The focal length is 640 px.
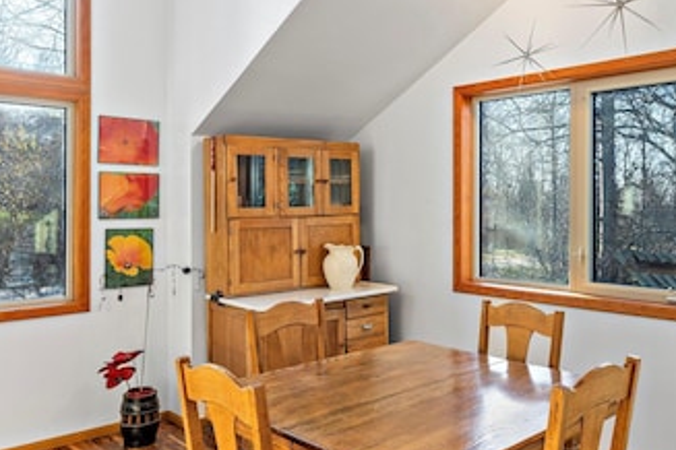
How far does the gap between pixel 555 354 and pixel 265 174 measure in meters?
2.14

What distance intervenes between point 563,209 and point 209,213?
2.07 metres

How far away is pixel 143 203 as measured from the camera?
4.18 meters

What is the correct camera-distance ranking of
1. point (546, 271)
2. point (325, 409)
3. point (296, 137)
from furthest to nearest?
1. point (296, 137)
2. point (546, 271)
3. point (325, 409)

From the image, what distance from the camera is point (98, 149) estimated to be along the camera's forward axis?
4.02m

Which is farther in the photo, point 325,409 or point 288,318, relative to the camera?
point 288,318

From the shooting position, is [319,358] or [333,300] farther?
[333,300]

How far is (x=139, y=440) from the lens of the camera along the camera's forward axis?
3883 mm

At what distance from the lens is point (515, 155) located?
12.2ft

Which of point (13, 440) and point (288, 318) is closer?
point (288, 318)

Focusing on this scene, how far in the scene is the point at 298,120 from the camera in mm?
4112

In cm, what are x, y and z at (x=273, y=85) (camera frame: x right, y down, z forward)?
(-35, -79, 368)

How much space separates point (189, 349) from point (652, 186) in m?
2.87

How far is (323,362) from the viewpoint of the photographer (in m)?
2.60

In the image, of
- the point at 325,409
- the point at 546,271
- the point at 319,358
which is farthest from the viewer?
the point at 546,271

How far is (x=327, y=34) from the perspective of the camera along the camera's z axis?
3368 mm

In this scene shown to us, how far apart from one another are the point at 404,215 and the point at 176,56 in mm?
1751

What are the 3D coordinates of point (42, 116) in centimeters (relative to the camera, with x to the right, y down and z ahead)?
(-165, -63, 390)

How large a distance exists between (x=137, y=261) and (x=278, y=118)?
4.03ft

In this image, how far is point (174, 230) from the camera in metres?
4.26

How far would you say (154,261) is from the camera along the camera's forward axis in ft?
14.0

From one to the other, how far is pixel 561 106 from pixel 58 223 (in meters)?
2.97

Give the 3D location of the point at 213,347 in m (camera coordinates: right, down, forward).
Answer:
(-0.72, 0.73, 4.05)
